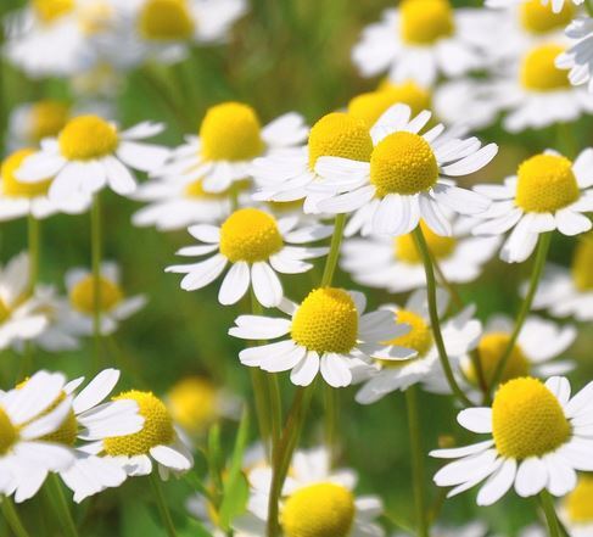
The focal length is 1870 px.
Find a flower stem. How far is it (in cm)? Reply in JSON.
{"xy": [435, 315], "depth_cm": 23.1}
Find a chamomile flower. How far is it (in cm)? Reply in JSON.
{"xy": [406, 175], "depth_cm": 23.2}
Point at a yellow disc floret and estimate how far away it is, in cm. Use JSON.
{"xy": [527, 419], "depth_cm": 21.8}
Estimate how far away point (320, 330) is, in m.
0.233
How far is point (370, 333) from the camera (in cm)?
23.9
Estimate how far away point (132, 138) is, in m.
0.295
